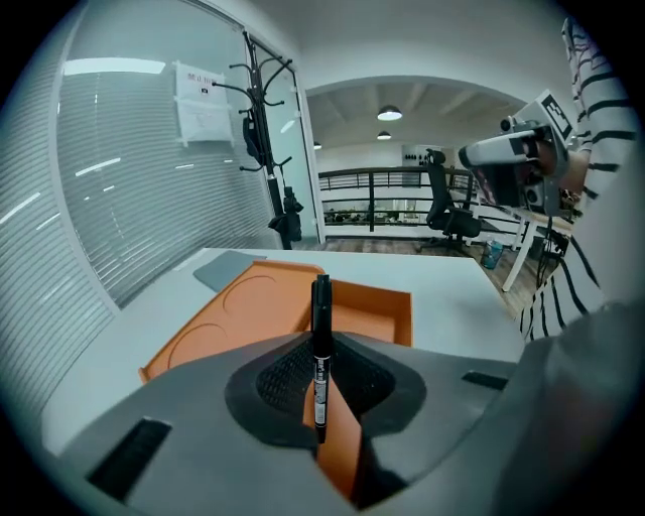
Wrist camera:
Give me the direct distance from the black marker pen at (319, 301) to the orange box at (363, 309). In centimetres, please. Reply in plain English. Straight line: 15.5 cm.
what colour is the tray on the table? orange
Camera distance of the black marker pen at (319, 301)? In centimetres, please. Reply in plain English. Its depth is about 10.1 cm.
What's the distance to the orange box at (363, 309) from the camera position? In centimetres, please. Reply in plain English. I'd say 23.0 cm.
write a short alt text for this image A marker held upright in a gripper over a white table with a tray on it, in a bright office.
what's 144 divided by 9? 144 divided by 9 is 16.
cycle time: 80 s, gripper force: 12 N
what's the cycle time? The cycle time is 80 s.
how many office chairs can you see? just one
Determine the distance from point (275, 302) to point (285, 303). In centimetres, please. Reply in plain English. Best guess: 1.4 cm.
